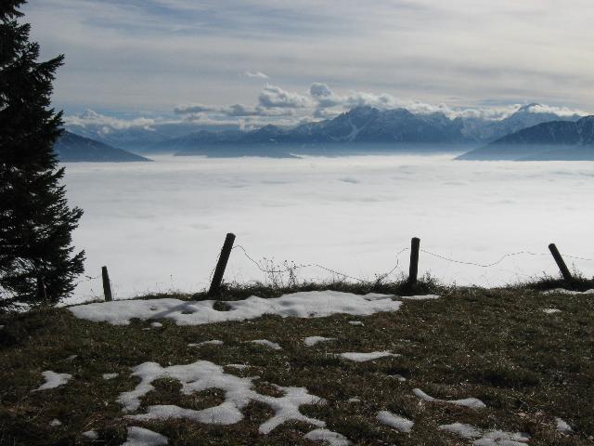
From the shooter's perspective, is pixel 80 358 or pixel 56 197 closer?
pixel 80 358

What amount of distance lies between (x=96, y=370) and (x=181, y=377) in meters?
1.76

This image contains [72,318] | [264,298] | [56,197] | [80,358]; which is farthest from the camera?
[56,197]

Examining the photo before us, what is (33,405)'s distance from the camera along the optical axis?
759 centimetres

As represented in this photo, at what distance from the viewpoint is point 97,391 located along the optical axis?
824 cm

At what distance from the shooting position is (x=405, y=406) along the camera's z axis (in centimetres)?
786

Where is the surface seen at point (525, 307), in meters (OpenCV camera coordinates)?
(7.56, 2.78, 15.87)

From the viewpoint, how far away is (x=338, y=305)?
50.9 ft

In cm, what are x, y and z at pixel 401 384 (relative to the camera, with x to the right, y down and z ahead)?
(198, 306, 912)

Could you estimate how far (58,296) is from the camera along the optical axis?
2534cm

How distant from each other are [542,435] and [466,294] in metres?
10.5

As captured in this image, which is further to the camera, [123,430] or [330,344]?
[330,344]

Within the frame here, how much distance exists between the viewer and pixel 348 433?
7020 millimetres

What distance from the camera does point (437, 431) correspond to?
709 cm

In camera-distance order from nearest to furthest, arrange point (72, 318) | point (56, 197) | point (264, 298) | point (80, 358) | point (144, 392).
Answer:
point (144, 392) → point (80, 358) → point (72, 318) → point (264, 298) → point (56, 197)

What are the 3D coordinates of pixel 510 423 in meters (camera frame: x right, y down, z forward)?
(3.38, 3.16, 7.59)

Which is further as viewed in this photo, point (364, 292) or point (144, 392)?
point (364, 292)

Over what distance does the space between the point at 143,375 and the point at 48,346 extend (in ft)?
9.98

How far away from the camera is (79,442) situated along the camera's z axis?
6484 millimetres

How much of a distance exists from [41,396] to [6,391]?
64 centimetres

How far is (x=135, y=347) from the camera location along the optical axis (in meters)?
10.7

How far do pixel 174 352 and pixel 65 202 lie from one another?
1780cm

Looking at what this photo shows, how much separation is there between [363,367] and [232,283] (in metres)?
7.98
